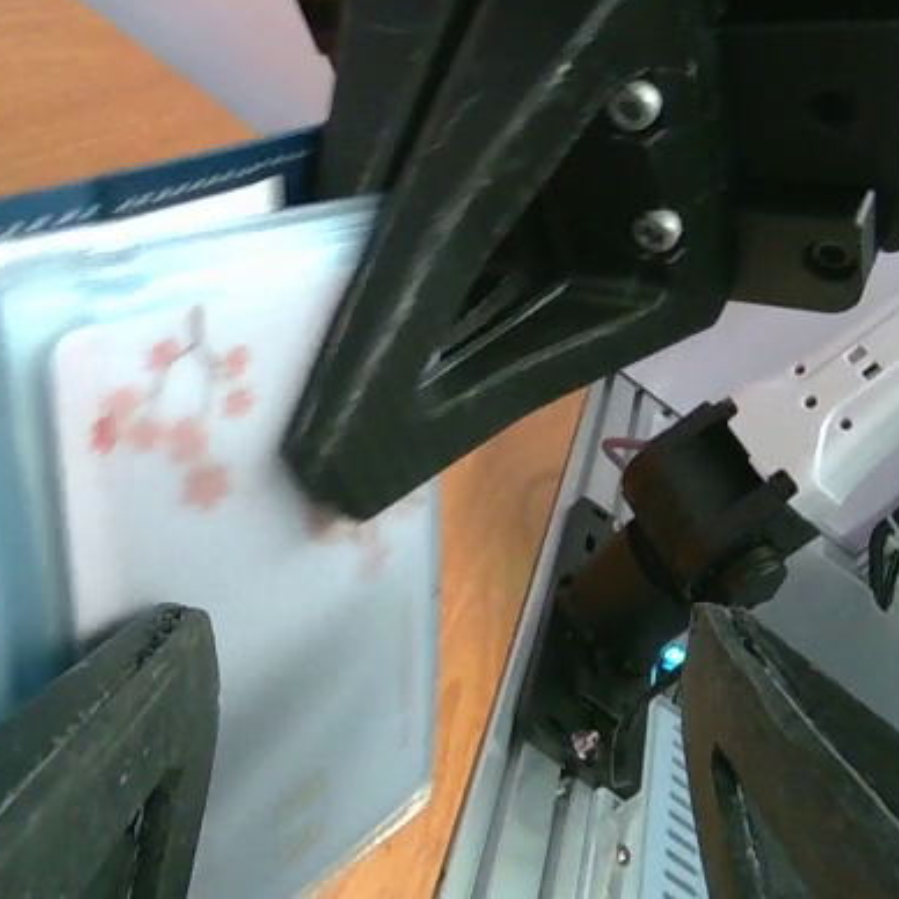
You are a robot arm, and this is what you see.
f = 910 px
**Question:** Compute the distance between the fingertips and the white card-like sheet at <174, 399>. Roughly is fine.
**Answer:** ~39 mm

